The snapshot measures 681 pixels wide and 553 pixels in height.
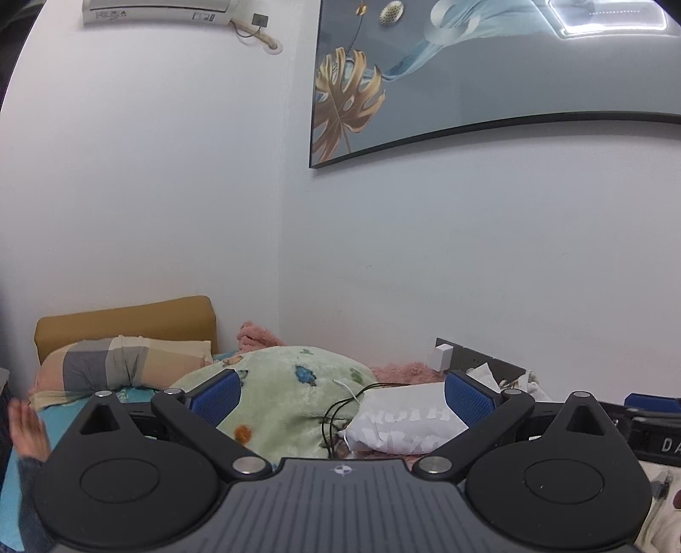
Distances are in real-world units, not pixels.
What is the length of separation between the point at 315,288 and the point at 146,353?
0.681m

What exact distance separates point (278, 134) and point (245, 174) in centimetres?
26.4

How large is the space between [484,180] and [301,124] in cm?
98.4

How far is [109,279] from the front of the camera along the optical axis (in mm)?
1100

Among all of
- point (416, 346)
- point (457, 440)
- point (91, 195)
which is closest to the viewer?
point (457, 440)

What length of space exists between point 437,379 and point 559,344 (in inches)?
12.50

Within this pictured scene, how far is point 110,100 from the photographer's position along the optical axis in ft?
2.985

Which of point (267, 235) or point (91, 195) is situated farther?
point (267, 235)

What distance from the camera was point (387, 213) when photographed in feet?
2.820

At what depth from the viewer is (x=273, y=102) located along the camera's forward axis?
52.49 inches

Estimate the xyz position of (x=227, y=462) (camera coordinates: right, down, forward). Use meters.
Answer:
(-0.026, 0.037, 0.061)

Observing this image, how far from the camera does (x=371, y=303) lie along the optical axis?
0.955 m

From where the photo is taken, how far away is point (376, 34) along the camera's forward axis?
2.430 feet

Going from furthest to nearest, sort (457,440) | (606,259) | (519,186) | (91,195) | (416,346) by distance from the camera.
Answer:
(91,195), (416,346), (519,186), (606,259), (457,440)

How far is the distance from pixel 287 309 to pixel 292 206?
0.482 meters

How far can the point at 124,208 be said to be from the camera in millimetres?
1087

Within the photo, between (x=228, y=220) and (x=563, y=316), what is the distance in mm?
1343

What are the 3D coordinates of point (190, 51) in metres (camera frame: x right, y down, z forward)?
(-0.735, -1.163, 1.035)

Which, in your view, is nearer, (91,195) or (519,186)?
(519,186)

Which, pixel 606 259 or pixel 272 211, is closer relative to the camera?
pixel 606 259

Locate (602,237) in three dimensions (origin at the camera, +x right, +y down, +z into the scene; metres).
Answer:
(0.424, -0.098, 0.389)

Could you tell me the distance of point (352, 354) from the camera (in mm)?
1067

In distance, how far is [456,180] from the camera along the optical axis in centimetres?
64.4
